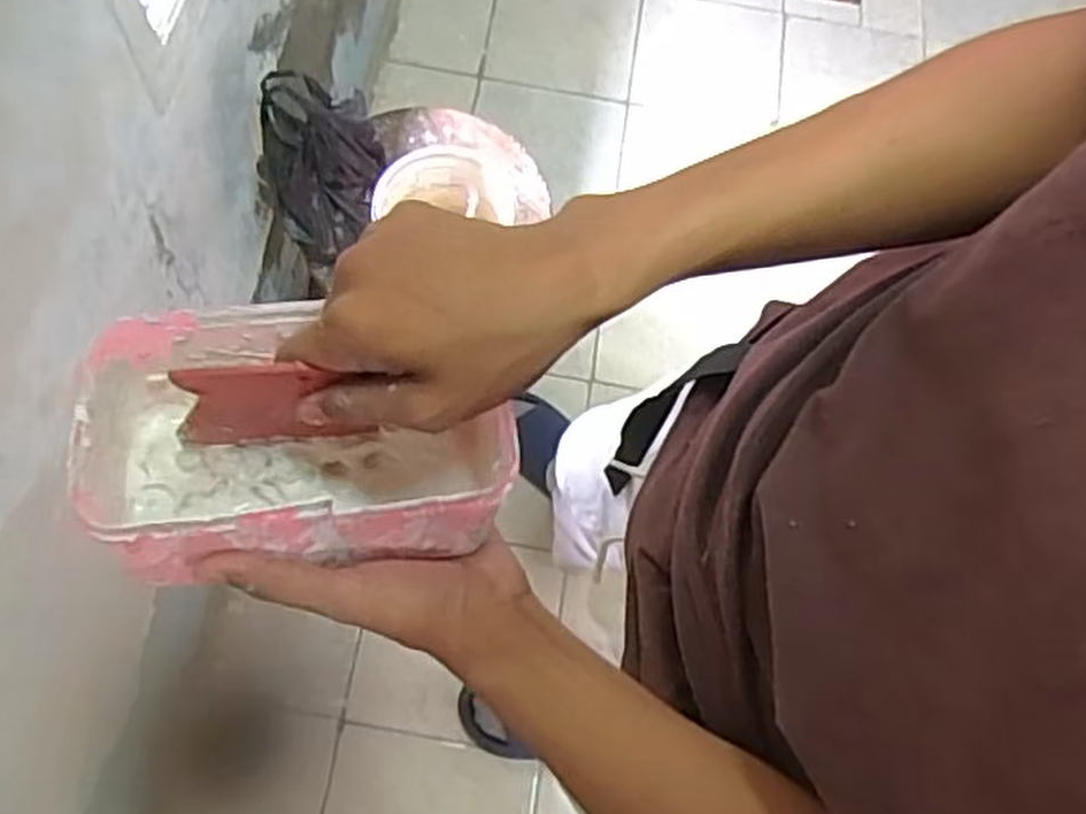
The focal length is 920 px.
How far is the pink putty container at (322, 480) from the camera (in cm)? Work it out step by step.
Edge pixels: (67, 463), (515, 417)
Actual size: about 21.0 cm
Size in the image = sqrt((515 - 67)^2 + (463 - 417)^2) = 450 px
Distance from the camera = focal length * actual size / size in the image = 920 * 21.0 / 450 = 42.9 cm
